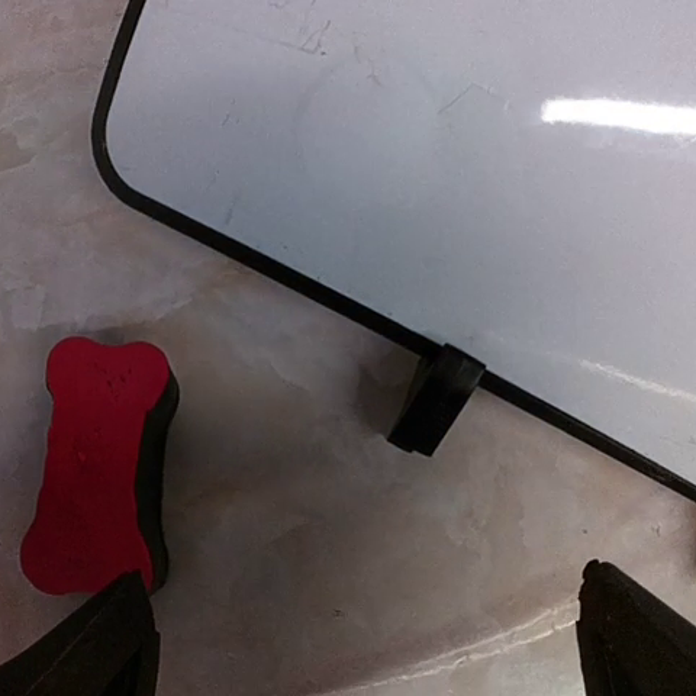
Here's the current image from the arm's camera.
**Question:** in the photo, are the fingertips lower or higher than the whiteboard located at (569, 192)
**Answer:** lower

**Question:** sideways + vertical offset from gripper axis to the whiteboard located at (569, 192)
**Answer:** 5.5 centimeters right; 7.0 centimeters up

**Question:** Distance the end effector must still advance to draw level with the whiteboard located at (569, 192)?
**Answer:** about 6.9 centimeters

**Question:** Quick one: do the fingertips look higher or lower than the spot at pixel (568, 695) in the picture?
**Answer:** higher

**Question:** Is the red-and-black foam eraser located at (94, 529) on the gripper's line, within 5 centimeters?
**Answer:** no

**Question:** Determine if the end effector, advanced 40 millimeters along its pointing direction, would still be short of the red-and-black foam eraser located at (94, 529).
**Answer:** no

